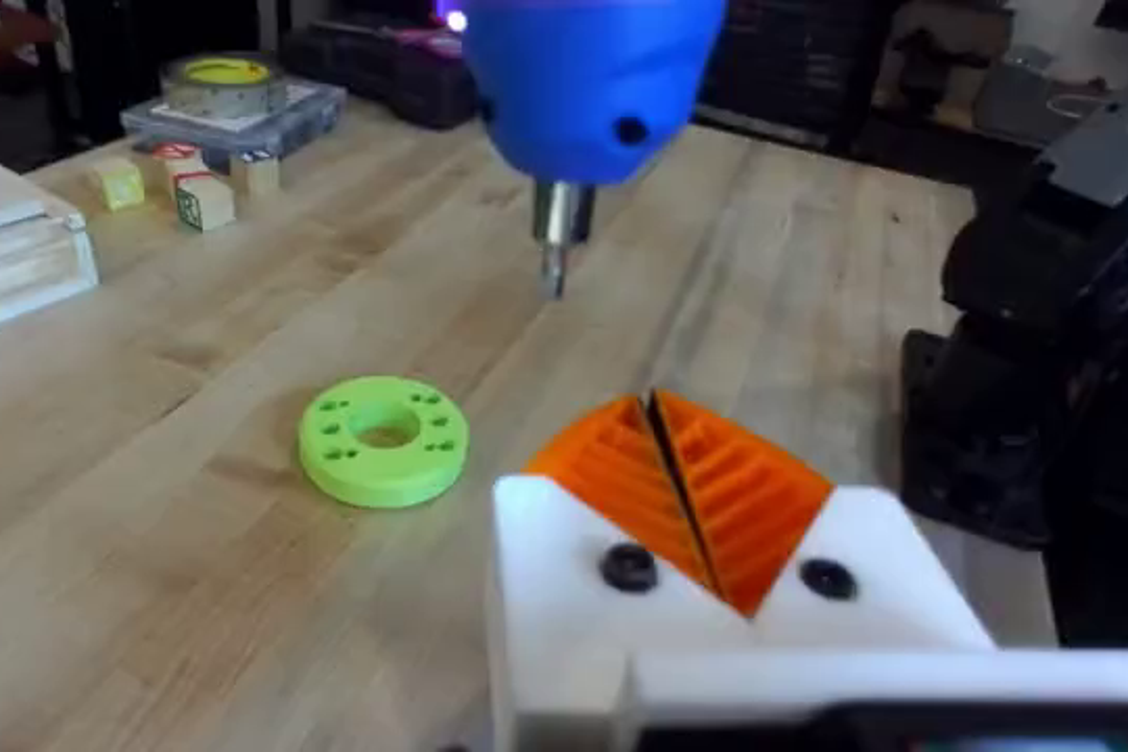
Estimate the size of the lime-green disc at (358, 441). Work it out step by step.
Actual span ≈ 8.5 cm
Endpoints: (299, 441), (466, 441)
Span in the image = 466 - 299 = 167 px
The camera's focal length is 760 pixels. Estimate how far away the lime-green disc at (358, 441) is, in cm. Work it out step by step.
Distance = focal length × actual span / span in the image = 760 × 8.5 / 167 = 38.7 cm
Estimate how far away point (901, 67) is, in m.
1.831
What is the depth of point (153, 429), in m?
0.408
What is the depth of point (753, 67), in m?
1.661
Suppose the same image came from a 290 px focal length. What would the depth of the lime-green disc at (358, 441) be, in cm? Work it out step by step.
Distance = focal length × actual span / span in the image = 290 × 8.5 / 167 = 14.8 cm
